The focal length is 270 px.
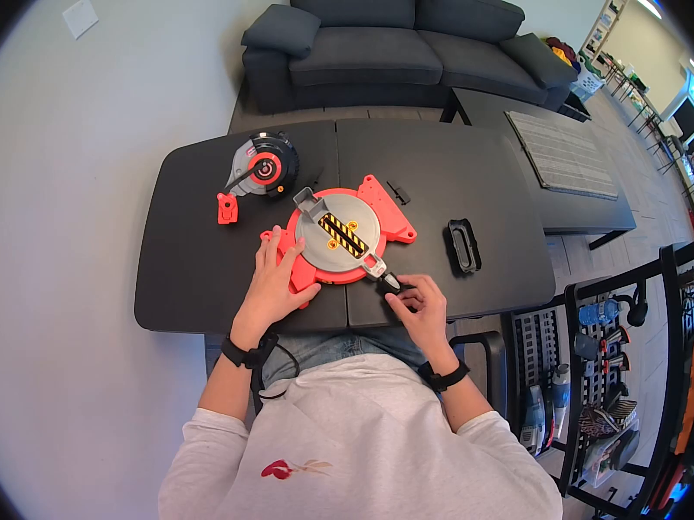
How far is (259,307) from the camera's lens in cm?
37.5

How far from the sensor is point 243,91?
49.64 inches

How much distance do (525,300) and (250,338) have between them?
1.721 feet

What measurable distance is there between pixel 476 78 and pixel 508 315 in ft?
4.337

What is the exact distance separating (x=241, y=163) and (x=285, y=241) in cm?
17.5

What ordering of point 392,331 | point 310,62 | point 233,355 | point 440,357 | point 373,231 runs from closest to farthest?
point 233,355, point 440,357, point 373,231, point 392,331, point 310,62

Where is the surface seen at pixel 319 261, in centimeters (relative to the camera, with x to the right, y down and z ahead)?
(-4.5, 0.2, 44.7)

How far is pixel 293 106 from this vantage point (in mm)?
1360

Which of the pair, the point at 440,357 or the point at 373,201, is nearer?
the point at 440,357

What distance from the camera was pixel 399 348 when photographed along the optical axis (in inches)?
19.51

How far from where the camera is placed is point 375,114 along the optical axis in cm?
140.7

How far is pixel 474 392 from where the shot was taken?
1.216 ft

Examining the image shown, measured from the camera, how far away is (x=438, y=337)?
38.8 cm

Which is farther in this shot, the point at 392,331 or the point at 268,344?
the point at 392,331

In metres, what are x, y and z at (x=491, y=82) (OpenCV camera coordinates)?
(0.863, -1.069, 1.161)

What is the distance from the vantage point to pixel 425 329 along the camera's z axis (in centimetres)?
39.4

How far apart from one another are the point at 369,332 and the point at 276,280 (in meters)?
0.239

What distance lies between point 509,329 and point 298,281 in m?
1.031

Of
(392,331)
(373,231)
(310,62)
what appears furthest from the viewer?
(310,62)

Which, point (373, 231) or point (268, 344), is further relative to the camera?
point (373, 231)

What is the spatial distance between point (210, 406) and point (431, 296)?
382mm

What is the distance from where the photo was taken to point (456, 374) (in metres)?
0.376

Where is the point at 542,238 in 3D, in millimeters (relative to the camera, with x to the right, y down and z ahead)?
(463, -54, 509)
